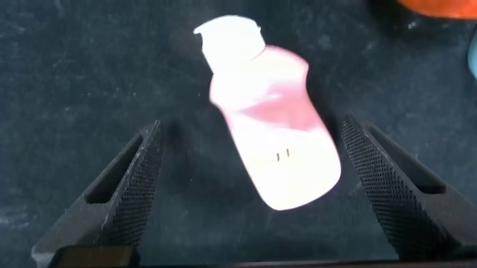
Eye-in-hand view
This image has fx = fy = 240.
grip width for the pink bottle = 44mm
